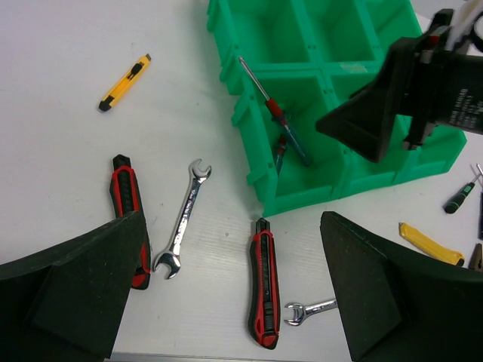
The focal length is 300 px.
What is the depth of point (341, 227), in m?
0.120
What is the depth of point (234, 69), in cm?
38.4
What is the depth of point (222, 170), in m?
0.407
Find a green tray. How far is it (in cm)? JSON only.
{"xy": [312, 52], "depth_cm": 40.9}
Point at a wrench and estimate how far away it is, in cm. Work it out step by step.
Location: (168, 258)
Edge pixels: (167, 265), (201, 170)
Size in pixels = sqrt((201 - 167)**2 + (265 - 170)**2) = 101 px
Real size ~ 12.7 cm
Depth = focal length * real size / size in pixels = 300 * 12.7 / 101 = 37.7 cm
